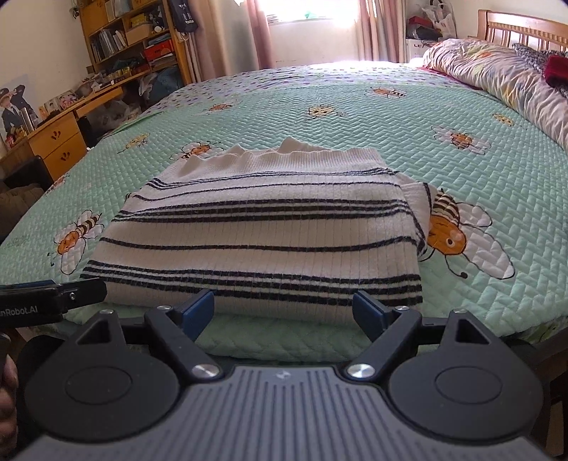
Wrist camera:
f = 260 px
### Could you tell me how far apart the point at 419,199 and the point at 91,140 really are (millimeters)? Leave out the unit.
2026

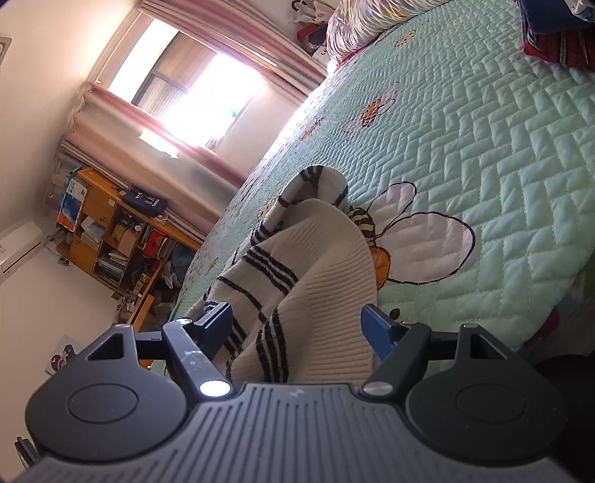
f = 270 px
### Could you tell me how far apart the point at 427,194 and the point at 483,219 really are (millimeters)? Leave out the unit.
64

